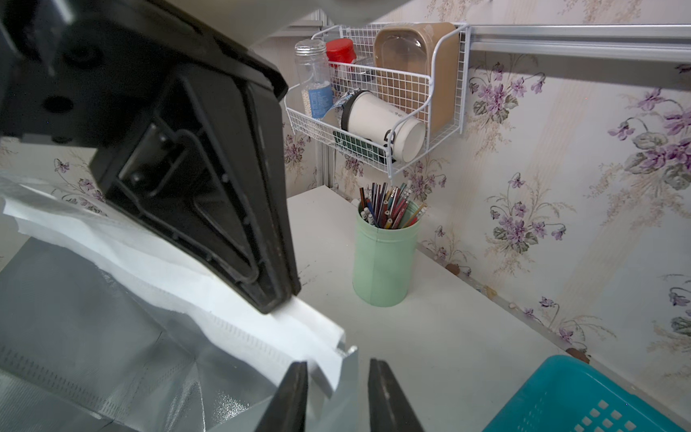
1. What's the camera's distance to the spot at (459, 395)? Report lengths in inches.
14.5 inches
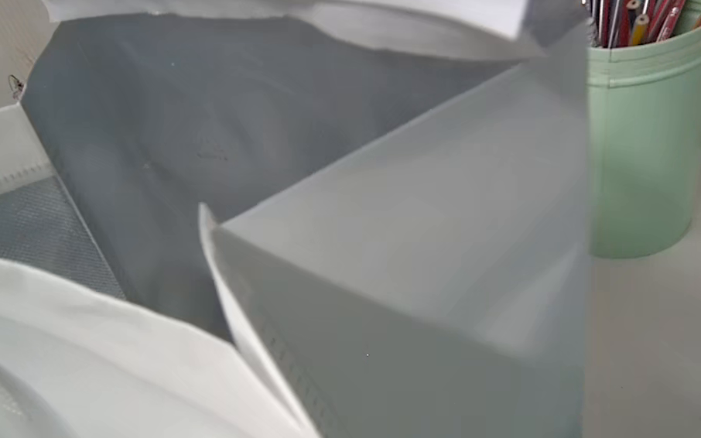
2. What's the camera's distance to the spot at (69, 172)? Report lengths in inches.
9.6 inches
